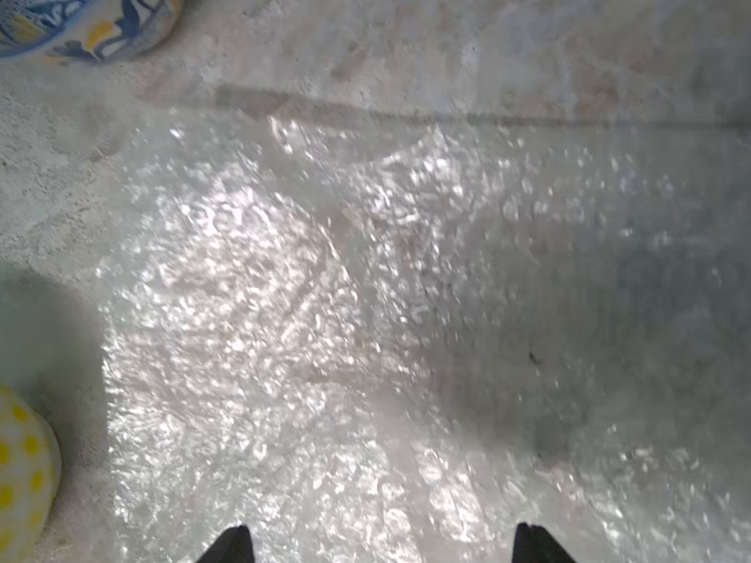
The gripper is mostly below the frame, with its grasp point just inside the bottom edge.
Q1. Is 50 cm more than the distance from the fingertips to the bowl @ <91, 8>? Yes or no?
A1. Yes.

